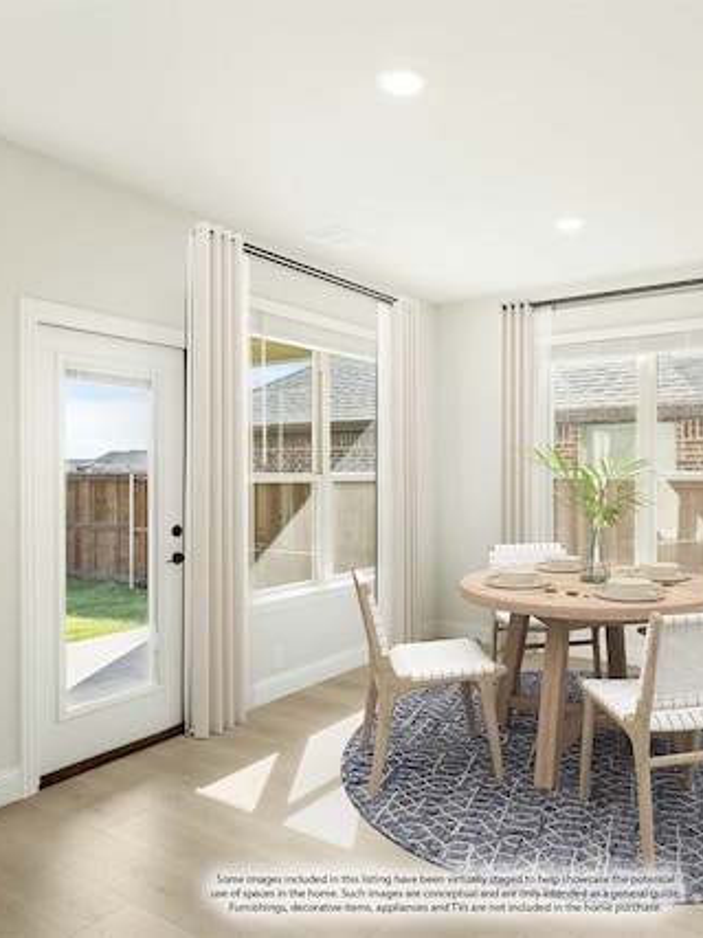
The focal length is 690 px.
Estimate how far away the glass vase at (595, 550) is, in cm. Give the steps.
Opposite edges: (602, 526), (594, 583)
Actual span ~ 28.6 cm
Span in pixels = sqrt((602 - 594)**2 + (583 - 526)**2) = 58 px
Distance = focal length * actual span / span in pixels = 690 * 28.6 / 58 = 340.2 cm
